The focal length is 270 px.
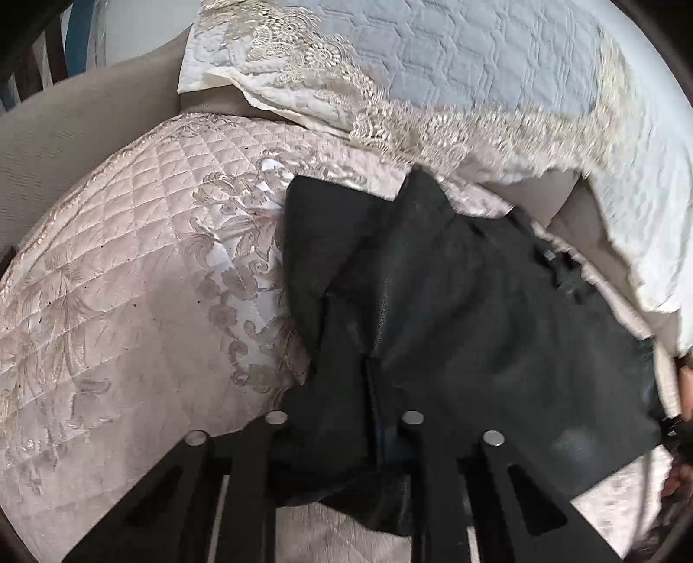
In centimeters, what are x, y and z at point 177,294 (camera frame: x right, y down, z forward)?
(-8.4, 0.0, 11.7)

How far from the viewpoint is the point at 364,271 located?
132 millimetres

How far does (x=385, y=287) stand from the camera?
0.129m

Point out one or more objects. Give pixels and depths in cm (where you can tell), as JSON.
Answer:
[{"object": "pink quilted bedspread", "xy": [113, 277]}, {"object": "black garment", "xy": [455, 311], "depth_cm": 15.0}]

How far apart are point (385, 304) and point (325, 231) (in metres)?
0.056

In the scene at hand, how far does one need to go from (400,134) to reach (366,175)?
91 millimetres

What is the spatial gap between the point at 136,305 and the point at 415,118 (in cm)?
31.5

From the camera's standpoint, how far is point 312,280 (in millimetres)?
132

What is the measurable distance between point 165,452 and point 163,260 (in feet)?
0.335

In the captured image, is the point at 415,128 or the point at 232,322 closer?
the point at 232,322

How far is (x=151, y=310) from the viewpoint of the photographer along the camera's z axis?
10.8 cm

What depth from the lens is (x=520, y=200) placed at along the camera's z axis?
1.074ft

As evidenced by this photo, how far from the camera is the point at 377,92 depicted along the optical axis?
0.238 meters

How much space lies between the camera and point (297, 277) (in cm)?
13.3

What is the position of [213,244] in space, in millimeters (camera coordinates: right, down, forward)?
(-76, -30, 142)

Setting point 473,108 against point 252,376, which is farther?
point 473,108

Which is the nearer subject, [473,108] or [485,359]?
[485,359]

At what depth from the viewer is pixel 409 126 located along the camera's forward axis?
10.08 inches
